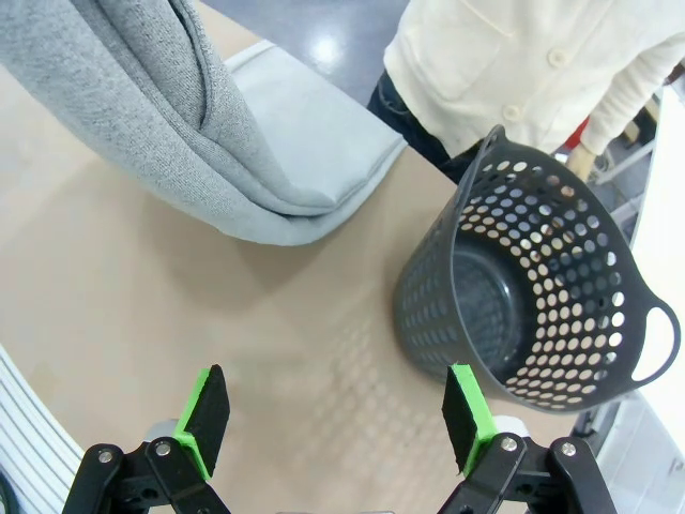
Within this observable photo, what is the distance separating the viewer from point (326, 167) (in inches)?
20.24

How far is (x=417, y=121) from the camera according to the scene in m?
0.59

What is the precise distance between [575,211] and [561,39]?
0.688 feet

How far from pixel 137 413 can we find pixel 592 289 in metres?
0.55

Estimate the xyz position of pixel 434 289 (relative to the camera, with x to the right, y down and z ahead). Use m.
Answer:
(0.077, 0.018, 0.319)

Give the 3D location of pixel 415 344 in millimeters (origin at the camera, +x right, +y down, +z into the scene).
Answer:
(78, 81, 405)

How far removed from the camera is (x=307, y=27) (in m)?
1.72

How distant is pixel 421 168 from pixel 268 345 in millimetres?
328

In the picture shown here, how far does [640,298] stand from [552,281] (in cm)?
14.1

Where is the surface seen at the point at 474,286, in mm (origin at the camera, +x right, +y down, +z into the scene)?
(181, 25, 512)

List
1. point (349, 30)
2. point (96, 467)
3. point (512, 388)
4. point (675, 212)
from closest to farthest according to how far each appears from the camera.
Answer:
1. point (96, 467)
2. point (512, 388)
3. point (675, 212)
4. point (349, 30)

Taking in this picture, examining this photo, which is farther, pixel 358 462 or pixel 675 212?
pixel 675 212

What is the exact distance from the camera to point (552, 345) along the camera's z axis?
0.45 metres

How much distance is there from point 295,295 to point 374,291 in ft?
0.32

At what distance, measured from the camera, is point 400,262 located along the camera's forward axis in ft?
1.64

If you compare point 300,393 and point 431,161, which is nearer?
point 300,393

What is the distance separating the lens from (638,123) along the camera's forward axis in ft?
7.27

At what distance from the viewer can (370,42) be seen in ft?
5.84

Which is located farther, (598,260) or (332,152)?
(332,152)

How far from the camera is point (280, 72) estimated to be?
0.55 metres

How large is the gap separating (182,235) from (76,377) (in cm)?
22.0

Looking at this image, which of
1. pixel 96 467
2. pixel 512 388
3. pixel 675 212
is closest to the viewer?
pixel 96 467

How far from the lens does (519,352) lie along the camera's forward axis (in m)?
0.49
